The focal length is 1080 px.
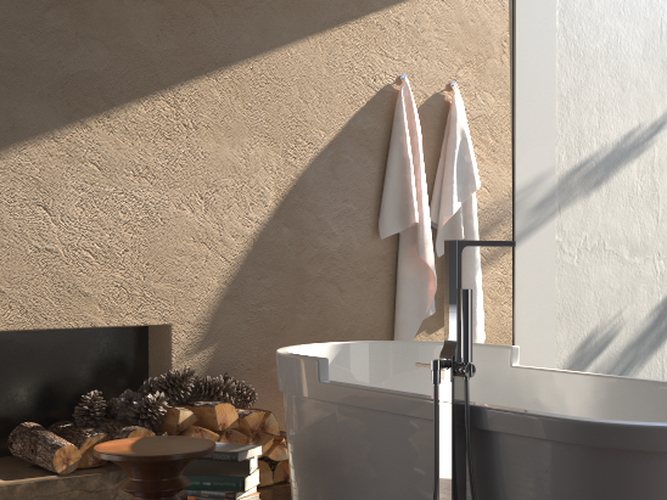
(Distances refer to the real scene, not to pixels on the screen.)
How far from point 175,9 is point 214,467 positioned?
7.42 feet

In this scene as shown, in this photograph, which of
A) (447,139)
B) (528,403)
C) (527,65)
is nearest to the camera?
(528,403)

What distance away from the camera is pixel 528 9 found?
6456 millimetres

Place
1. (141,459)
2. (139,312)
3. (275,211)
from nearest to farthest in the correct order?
(141,459) → (139,312) → (275,211)

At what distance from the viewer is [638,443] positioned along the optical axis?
2.51m

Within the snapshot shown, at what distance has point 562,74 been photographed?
21.7ft

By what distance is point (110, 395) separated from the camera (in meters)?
5.21

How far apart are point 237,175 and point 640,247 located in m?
3.05

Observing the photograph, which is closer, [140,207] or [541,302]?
[140,207]

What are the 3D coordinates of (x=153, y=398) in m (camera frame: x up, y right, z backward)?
(-0.68, -0.81, -4.97)

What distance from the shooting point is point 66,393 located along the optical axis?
200 inches

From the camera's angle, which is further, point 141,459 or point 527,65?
point 527,65

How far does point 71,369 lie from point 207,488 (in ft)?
4.37

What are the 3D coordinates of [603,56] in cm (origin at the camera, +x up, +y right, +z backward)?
(125, 174, -684)

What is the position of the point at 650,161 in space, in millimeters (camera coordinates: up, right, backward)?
(598, 2128, -7098)

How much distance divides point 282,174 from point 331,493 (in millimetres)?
2291

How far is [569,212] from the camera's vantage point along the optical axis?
6647 mm

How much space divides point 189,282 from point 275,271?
0.48 meters

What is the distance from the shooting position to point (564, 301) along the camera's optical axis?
662 centimetres

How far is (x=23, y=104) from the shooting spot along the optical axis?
4756 mm

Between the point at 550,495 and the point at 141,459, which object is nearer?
the point at 550,495

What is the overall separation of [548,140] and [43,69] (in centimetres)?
311

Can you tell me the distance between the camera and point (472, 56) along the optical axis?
6.21 meters
